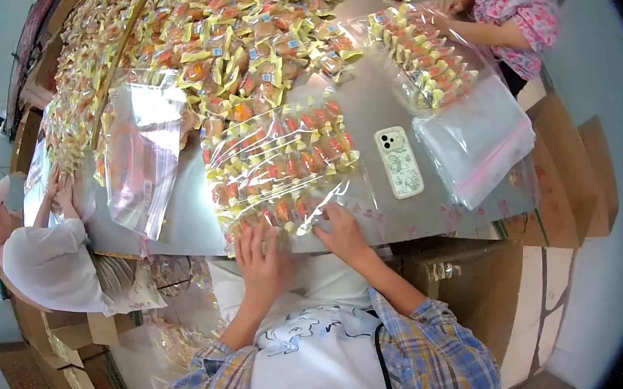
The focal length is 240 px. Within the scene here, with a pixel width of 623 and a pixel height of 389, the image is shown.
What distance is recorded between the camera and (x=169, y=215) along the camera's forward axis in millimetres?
573

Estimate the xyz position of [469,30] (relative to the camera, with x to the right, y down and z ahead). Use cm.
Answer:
(56.3, -54.5, 54.1)

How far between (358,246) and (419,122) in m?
0.339

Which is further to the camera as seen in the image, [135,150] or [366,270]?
[135,150]

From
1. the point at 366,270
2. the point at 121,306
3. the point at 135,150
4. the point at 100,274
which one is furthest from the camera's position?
the point at 121,306

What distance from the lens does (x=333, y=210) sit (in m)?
0.458

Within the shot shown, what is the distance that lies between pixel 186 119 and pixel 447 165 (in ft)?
2.121

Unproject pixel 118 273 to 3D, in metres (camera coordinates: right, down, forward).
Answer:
(-0.672, 0.297, 0.607)

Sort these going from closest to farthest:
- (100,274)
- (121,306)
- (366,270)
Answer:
(366,270), (100,274), (121,306)

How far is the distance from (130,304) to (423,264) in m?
1.226

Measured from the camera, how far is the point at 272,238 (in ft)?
1.476

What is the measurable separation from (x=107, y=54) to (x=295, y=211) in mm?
864

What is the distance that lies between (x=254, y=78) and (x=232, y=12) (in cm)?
21.7

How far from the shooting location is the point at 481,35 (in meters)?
0.536

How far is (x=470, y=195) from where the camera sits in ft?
1.627

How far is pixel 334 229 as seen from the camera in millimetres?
466

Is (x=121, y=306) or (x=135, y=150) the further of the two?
(x=121, y=306)

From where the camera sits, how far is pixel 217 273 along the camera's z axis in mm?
593

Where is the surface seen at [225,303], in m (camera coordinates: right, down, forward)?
(-0.231, 0.304, 0.579)

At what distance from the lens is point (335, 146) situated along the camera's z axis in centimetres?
49.8

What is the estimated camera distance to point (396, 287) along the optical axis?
0.418 meters

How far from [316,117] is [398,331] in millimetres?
439

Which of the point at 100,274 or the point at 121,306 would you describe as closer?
the point at 100,274
